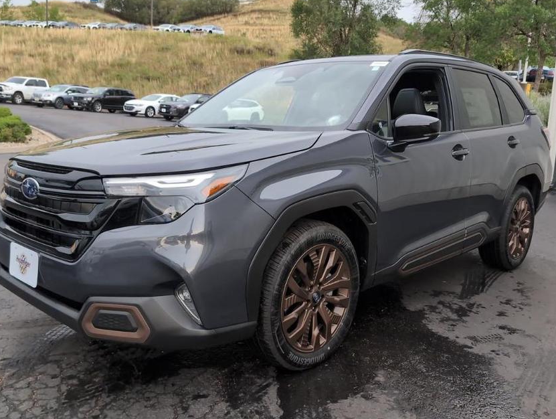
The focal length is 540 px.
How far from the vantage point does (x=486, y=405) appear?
9.17 ft

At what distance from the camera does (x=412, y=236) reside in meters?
3.59

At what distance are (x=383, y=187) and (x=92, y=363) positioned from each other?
6.54 feet

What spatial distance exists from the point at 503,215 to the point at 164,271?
3284 mm

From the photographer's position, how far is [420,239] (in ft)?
12.1

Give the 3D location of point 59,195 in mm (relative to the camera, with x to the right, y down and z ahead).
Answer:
(-1047, -69, 2585)

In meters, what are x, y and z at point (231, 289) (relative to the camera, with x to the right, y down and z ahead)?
(-0.22, 0.37, 2.51)

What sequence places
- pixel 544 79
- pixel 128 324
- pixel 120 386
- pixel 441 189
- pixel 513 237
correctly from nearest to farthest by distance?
1. pixel 128 324
2. pixel 120 386
3. pixel 441 189
4. pixel 513 237
5. pixel 544 79

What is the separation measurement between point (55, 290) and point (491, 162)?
3339 mm

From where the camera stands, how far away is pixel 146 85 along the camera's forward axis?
43.4m

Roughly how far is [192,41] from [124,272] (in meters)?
51.1

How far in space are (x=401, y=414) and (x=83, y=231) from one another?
1.78 m

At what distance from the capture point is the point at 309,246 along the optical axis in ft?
9.40

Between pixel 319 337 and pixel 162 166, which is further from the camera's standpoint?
pixel 319 337

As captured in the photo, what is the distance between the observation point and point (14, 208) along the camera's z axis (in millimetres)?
2899

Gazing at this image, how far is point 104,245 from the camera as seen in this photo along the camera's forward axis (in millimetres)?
2429

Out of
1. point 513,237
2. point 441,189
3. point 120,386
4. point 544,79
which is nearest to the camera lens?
point 120,386

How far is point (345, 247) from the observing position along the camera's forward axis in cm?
309

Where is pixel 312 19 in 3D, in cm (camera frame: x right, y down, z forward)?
(245, -1345, 3843)

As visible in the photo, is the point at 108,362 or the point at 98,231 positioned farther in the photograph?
the point at 108,362

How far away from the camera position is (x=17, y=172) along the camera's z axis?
2885mm

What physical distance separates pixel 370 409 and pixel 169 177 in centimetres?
152

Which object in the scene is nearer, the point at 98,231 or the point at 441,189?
the point at 98,231
